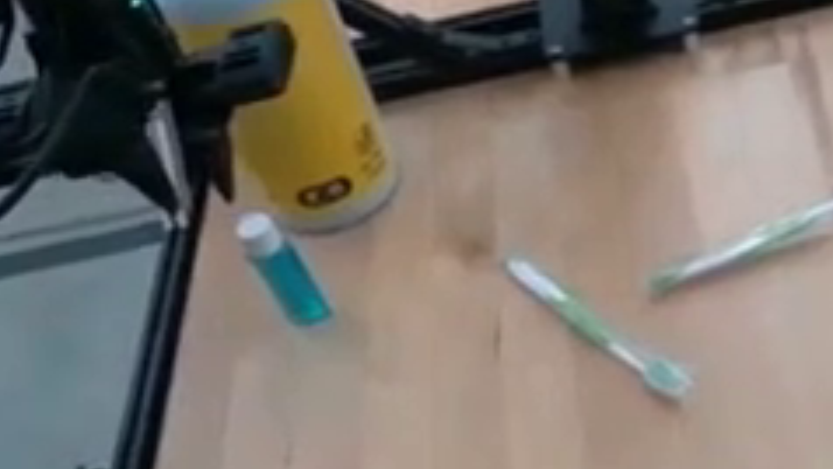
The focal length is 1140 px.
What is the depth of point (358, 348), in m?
0.77
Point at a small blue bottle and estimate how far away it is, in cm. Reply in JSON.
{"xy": [274, 257], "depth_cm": 74.4}
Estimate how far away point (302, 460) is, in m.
0.72
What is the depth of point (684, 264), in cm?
75.3
